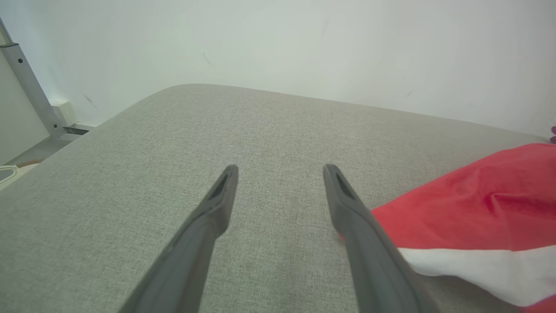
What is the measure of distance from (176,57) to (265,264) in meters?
0.665

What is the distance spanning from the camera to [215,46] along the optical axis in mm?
590

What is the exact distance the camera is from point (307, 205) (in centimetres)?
21.5

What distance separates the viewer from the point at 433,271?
6.05 inches

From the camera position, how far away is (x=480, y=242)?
159 millimetres

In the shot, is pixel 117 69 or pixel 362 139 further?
pixel 117 69

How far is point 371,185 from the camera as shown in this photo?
24.0cm

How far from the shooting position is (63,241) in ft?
0.553

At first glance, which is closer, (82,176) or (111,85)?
(82,176)

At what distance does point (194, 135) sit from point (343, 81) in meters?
0.480

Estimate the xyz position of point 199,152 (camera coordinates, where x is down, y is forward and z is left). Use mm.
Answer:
(-16, 265, 99)

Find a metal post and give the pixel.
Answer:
[30, 87]

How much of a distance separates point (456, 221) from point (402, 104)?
0.547m

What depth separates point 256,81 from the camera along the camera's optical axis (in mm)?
632

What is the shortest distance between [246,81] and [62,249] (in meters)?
0.578

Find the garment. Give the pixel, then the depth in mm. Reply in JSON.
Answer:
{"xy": [473, 208], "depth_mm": 183}

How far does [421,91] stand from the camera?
589 mm

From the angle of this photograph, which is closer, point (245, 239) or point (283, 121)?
point (245, 239)

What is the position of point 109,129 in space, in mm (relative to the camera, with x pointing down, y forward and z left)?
(-53, 310, 255)
